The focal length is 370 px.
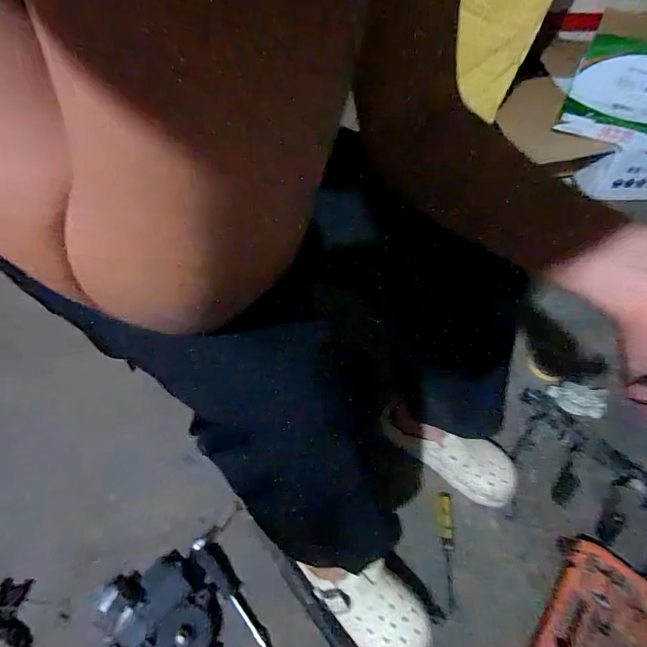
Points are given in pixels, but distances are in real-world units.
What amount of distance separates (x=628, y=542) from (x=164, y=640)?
0.73 m

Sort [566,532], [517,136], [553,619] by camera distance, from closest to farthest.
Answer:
[517,136], [553,619], [566,532]

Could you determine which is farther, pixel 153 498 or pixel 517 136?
pixel 153 498

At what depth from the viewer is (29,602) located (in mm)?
565

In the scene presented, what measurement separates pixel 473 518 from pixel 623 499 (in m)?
0.28

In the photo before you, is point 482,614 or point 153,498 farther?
point 153,498

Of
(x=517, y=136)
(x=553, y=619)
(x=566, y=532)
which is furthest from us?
(x=566, y=532)

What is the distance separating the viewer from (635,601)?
19.85 inches

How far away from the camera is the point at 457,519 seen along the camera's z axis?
59.6cm

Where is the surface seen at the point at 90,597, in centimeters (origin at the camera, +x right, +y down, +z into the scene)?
(-34.1, 41.4, 57.3)

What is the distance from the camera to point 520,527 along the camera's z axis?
1.940 feet

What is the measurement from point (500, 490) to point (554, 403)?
0.24 meters

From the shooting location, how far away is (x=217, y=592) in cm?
55.8

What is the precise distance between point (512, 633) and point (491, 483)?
0.679 feet

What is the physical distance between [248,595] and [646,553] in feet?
2.11

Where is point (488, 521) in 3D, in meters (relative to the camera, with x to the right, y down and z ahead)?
(0.291, 0.350, 0.605)

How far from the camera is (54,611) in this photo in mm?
556

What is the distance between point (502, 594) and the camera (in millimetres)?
541

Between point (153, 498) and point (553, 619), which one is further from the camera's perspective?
point (153, 498)

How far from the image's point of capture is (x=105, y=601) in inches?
20.77

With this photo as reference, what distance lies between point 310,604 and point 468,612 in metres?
0.24

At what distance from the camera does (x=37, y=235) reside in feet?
0.58

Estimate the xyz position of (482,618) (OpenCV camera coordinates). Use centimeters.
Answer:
(24.5, 45.2, 52.4)
